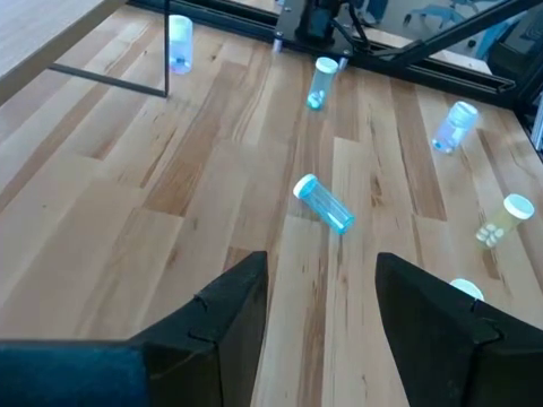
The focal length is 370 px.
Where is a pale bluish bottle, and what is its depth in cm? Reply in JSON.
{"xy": [311, 192], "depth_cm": 35.9}
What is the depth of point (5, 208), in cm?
28.8
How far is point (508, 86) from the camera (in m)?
0.613
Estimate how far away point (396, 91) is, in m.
0.575
